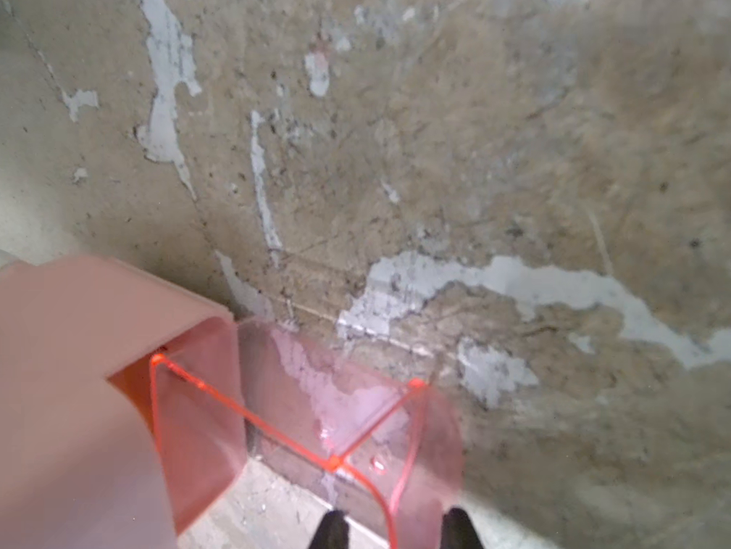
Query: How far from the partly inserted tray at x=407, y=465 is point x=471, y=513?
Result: 1.7cm
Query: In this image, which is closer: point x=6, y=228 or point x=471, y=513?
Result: Point x=471, y=513
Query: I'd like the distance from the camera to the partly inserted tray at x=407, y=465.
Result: 11.4cm
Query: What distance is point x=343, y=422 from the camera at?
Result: 12.1cm
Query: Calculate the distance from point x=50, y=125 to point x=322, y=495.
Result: 12.7cm
